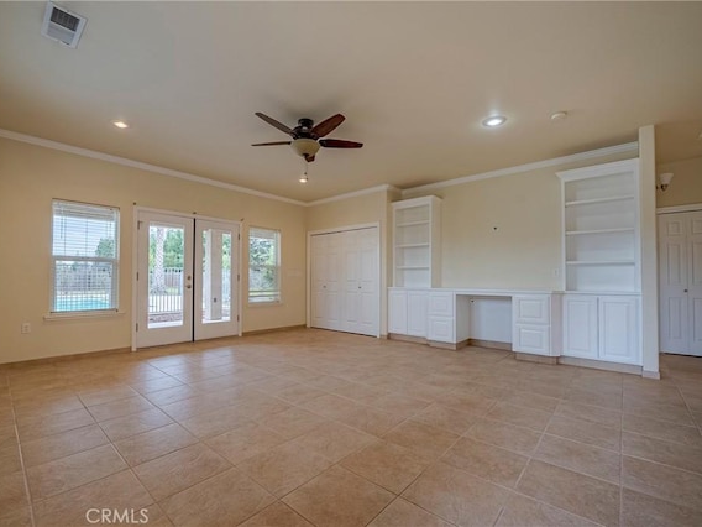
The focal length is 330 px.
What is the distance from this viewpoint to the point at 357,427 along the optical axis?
2.54 m

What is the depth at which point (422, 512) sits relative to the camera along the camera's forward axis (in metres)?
1.64

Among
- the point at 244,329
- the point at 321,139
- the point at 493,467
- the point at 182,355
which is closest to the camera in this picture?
the point at 493,467

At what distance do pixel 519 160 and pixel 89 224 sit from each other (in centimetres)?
629

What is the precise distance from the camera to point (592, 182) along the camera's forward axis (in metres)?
4.78

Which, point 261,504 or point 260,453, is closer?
point 261,504

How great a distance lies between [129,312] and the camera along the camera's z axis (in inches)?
192

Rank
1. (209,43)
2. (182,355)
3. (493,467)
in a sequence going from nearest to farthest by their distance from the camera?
(493,467) < (209,43) < (182,355)

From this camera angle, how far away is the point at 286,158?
4807mm

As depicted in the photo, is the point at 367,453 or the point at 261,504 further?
the point at 367,453

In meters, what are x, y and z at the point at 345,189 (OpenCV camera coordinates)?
(-0.12, -1.45, 6.58)

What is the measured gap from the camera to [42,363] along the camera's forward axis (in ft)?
13.4

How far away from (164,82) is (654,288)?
17.9ft

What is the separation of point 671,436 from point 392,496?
2.24 meters

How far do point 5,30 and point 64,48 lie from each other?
1.07 feet

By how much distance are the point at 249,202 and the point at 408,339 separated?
4015 mm

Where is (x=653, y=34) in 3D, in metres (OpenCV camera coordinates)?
(2.14, -1.63, 2.46)

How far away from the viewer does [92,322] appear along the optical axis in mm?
4529

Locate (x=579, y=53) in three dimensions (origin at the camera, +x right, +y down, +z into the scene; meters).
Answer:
(1.75, -1.61, 2.64)

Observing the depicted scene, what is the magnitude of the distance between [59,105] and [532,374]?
595 cm

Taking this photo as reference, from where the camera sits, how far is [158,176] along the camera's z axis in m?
5.27

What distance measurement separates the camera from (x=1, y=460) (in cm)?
196
